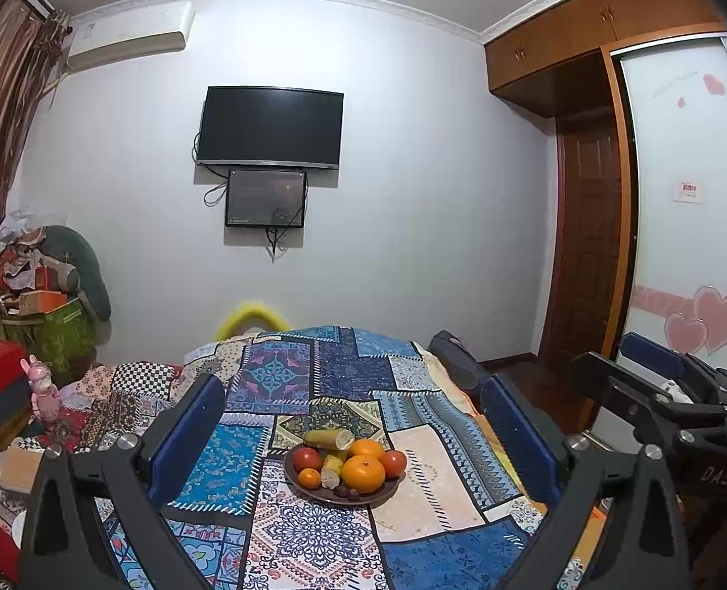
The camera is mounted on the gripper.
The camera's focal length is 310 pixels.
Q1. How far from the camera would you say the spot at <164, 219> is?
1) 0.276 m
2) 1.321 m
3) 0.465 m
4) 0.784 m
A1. 2) 1.321 m

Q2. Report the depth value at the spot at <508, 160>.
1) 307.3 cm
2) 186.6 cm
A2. 2) 186.6 cm

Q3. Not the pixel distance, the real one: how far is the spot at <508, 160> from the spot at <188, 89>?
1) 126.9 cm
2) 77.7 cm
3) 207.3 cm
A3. 3) 207.3 cm

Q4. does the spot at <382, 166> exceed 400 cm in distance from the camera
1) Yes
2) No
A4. 2) No

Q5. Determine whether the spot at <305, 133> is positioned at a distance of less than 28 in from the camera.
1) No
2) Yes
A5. 1) No

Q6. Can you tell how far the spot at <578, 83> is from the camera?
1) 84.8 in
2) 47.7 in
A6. 2) 47.7 in

